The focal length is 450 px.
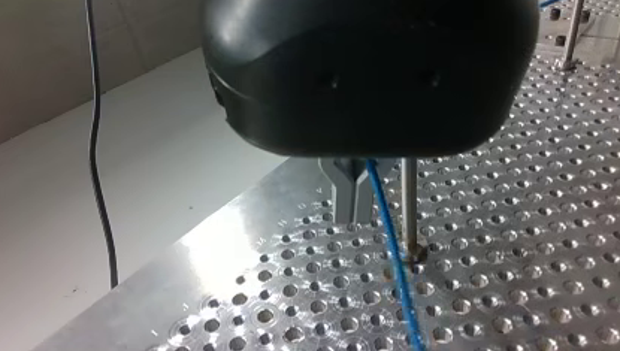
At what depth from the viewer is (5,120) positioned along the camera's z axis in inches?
84.30

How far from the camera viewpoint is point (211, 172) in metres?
1.632

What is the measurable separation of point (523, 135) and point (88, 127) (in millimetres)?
2130

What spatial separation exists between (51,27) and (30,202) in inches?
38.43

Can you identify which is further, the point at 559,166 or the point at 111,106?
the point at 111,106

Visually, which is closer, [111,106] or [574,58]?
[574,58]

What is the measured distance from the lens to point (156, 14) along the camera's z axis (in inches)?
99.92

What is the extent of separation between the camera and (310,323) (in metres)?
0.229

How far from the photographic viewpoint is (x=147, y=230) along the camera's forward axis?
141.3cm

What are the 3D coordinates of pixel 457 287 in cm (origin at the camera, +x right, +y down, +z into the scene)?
(7.7, 5.9, 23.5)

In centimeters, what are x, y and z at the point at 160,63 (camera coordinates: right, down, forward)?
(-85.4, -64.0, 264.1)

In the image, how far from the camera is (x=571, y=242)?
0.805 feet

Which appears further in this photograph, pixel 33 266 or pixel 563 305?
pixel 33 266

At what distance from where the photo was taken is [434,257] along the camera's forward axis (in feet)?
0.825

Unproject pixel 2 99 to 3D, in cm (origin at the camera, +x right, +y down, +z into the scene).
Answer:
(-141.1, -34.9, 211.6)

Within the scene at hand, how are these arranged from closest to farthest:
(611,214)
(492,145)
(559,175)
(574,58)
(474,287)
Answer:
(474,287) < (611,214) < (559,175) < (492,145) < (574,58)

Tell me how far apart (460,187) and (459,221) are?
32 mm

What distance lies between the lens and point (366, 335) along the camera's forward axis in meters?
0.219

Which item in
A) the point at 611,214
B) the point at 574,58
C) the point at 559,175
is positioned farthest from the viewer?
the point at 574,58

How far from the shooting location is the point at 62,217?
1.552 m

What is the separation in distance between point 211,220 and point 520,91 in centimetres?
28.0

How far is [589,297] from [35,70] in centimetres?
250.6

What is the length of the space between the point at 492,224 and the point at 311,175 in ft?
0.428
